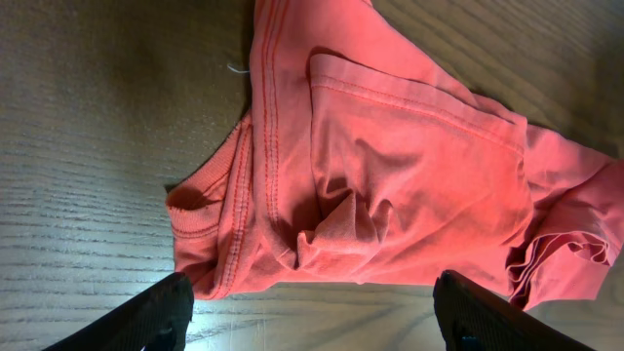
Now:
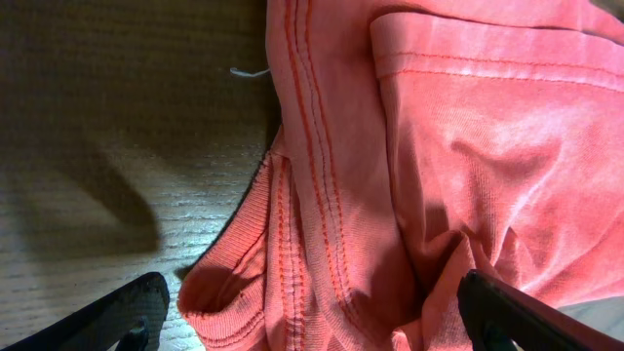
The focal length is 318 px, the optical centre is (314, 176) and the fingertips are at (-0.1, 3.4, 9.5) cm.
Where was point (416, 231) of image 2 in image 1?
[323, 184]
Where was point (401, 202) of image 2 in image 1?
[316, 164]
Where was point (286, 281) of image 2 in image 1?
[237, 203]
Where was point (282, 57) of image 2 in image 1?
[257, 64]
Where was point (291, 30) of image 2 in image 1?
[264, 51]
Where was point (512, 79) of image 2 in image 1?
[393, 106]
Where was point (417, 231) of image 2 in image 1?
[323, 184]
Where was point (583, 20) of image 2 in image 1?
[439, 82]
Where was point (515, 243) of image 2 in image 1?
[388, 209]
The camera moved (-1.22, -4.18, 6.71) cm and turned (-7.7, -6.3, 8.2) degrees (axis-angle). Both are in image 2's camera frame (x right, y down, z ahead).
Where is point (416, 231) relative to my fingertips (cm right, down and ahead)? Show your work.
Same point in image 1: (323, 184)
Lens distortion: small
Corrected for the turn = (323, 184) rotated by (7.7, 6.3, -8.2) degrees = (356, 137)
Parallax in y = 137 - 231 = -94 px
Pixels from centre = 137 - 176 = -39 px
Depth = (focal length * move down - pixels from centre * move ahead) / parallax = (318 * (-4.18) - (-39) * 6.71) / (-94) = (-1329.24 - (-261.69)) / (-94) = -1067.55 / (-94) = 11.4 cm
Right of the camera = (x - centre x) * depth / focal length = (416 - 314) * 11.4 / 318 = 3.7 cm
Down from the camera = (y - centre y) * depth / focal length = (231 - 176) * 11.4 / 318 = 2.0 cm
Offset = (right, down, depth) - fingertips = (3.7, 2.0, 11.4) - (-0.1, 3.4, 9.5) = (3.8, -1.4, 1.9) cm
Between the fingers? no
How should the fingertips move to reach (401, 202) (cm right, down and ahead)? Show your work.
Same point in image 1: (316, 164)
Lens distortion: small
Corrected for the turn = (316, 164) rotated by (7.7, 6.3, -8.2) degrees = (346, 118)
Parallax in y = 118 - 202 = -84 px
Pixels from centre = 118 - 176 = -58 px
Depth = (focal length * move down - pixels from centre * move ahead) / parallax = (318 * (-4.18) - (-58) * 6.71) / (-84) = (-1329.24 - (-389.18)) / (-84) = -940.06 / (-84) = 11.2 cm
Right of the camera = (x - centre x) * depth / focal length = (401 - 314) * 11.2 / 318 = 3.1 cm
Down from the camera = (y - centre y) * depth / focal length = (202 - 176) * 11.2 / 318 = 0.9 cm
Offset = (right, down, depth) - fingertips = (3.1, 0.9, 11.2) - (-0.1, 3.4, 9.5) = (3.2, -2.5, 1.7) cm
Between the fingers? no
